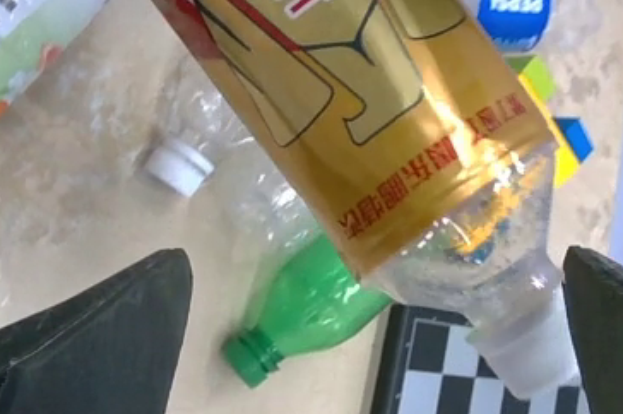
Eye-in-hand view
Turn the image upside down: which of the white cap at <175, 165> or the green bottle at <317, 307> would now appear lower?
The white cap
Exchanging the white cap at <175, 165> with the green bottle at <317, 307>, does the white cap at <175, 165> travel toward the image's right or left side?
Right
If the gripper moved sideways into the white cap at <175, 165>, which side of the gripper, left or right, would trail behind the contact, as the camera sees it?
Right
